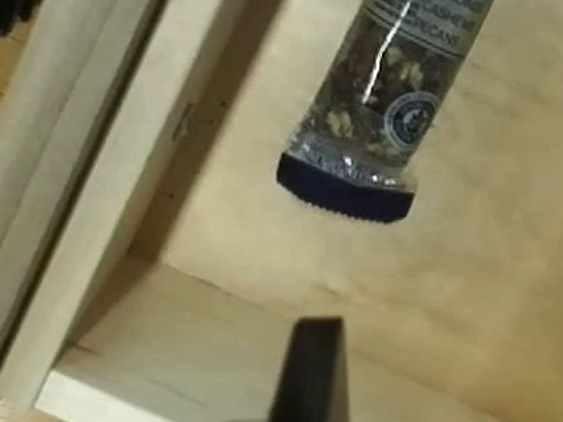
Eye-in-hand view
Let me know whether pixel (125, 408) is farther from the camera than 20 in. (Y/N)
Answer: N.
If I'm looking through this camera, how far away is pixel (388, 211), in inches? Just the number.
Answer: 14
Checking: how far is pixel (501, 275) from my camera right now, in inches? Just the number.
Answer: 14
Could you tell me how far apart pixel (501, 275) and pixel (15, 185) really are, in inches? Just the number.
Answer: 7
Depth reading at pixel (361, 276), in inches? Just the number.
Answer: 15
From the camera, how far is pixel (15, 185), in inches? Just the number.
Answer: 10
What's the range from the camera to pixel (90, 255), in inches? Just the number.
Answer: 11
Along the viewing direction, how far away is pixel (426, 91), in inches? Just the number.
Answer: 13
